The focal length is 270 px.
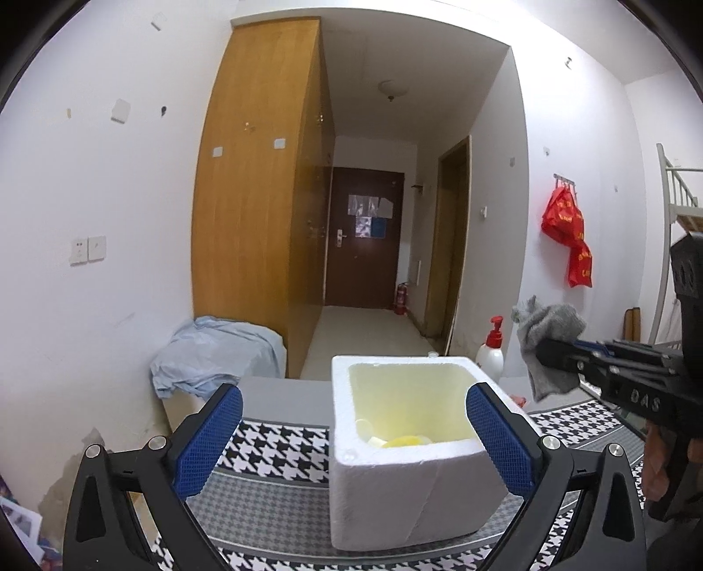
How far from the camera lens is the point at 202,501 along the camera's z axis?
0.743ft

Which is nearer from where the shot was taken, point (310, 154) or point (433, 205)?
point (310, 154)

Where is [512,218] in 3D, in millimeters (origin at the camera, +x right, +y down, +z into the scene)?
(954, -527, 1368)

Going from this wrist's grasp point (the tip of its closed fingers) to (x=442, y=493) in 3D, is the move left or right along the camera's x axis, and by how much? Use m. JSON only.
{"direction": "right", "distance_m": 0.072}

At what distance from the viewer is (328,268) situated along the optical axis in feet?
12.707

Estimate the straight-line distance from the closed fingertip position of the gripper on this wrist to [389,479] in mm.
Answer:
92

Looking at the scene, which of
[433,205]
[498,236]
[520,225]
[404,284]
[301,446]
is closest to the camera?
[301,446]

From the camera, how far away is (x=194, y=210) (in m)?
1.245

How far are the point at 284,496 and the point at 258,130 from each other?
60.05 inches

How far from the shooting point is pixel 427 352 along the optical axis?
2.565m

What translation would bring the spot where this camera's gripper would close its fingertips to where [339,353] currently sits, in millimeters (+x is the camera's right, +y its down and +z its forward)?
(-131, 405, 2332)

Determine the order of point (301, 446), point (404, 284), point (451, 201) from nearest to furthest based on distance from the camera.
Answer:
point (301, 446) < point (451, 201) < point (404, 284)

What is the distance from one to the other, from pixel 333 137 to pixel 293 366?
2990 mm

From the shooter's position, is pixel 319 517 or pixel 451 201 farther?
pixel 451 201

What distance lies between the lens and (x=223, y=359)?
105.9 cm

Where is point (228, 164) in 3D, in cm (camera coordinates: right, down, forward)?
(-66.8, -75.1, 119.3)

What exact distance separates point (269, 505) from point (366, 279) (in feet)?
12.283

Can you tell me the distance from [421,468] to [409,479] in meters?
0.012

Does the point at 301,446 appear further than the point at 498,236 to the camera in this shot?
No

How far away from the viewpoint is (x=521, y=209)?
125.6 cm

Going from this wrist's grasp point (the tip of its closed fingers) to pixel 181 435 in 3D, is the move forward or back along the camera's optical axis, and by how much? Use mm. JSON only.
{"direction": "back", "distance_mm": 61}

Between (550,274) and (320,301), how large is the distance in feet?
8.345

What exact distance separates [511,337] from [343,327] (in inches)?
80.53

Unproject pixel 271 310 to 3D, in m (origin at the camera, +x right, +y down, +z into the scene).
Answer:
(-0.442, 0.028, 1.407)

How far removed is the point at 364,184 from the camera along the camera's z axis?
3.599 metres

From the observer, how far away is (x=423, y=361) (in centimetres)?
31.3

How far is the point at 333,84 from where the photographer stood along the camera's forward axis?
6.420 feet
